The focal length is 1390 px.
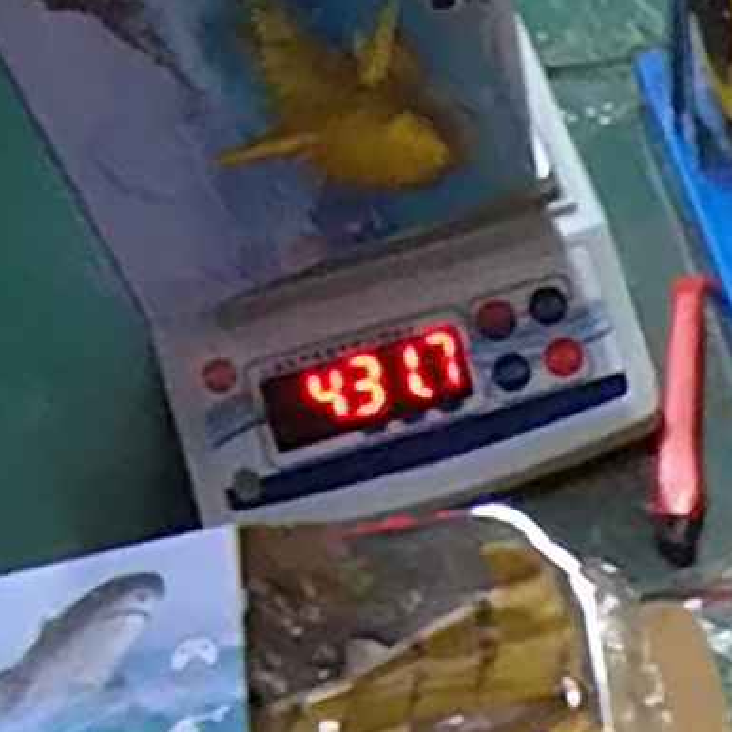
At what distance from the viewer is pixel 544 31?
26.04 inches

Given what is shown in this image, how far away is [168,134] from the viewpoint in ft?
1.440

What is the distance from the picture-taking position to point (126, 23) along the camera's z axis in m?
0.394

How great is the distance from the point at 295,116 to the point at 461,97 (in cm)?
5.8

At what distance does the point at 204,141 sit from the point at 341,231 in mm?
71

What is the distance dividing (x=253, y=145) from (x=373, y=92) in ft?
0.138

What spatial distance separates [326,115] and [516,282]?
0.359 feet

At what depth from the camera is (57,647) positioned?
0.400m

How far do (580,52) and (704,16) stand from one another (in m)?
0.143

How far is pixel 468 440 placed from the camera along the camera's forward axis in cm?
51.4

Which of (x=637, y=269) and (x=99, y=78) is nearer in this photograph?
(x=99, y=78)

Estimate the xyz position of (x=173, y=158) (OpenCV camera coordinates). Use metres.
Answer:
(-0.060, -0.066, 0.448)

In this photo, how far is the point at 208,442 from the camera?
518 millimetres

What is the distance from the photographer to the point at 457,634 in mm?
425

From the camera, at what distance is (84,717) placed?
38.7 centimetres

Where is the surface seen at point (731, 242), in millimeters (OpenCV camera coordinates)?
(143, -48, 531)

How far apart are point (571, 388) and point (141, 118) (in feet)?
0.611

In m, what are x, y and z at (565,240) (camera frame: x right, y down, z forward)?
(0.075, -0.047, 0.512)

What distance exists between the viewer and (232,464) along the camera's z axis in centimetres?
51.8
